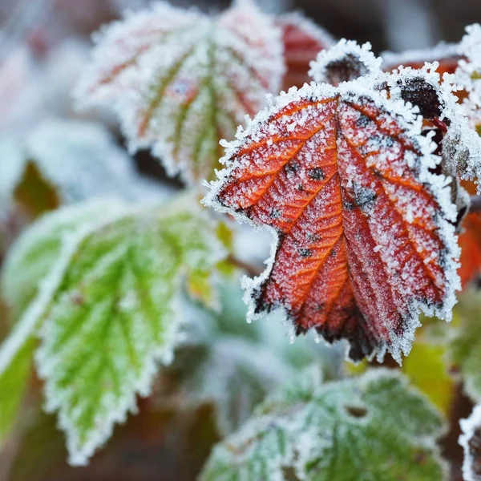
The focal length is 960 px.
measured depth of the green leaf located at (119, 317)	8 inches
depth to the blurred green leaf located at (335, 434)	8 inches
